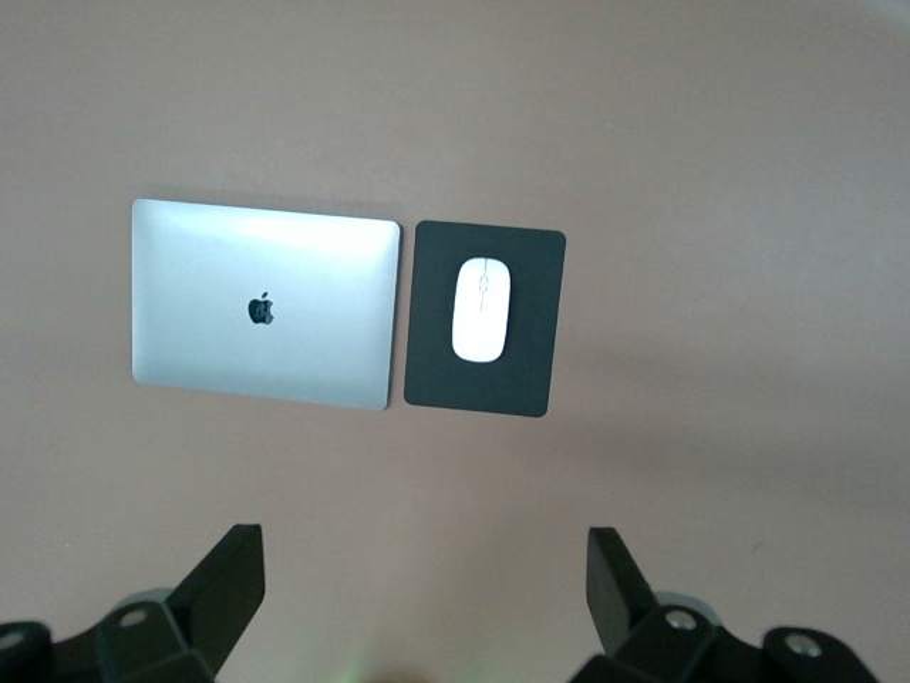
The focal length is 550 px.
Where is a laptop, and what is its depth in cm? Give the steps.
Position in the image: (258, 302)
Edge pixels: (132, 292), (392, 316)
Span in the image = √((392 − 132)² + (316 − 292)²) = 261 px
Actual span ≈ 30.3 cm
Depth = focal length × actual span ÷ span in the image = 550 × 30.3 ÷ 261 = 63.9 cm
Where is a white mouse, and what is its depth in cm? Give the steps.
Position in the image: (485, 283)
Edge pixels: (476, 362), (486, 258)
Span in the image = √((486 − 476)² + (362 − 258)²) = 104 px
Actual span ≈ 11.3 cm
Depth = focal length × actual span ÷ span in the image = 550 × 11.3 ÷ 104 = 59.8 cm
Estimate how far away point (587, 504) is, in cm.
64.1
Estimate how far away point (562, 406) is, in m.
0.62
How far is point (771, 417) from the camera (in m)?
0.61
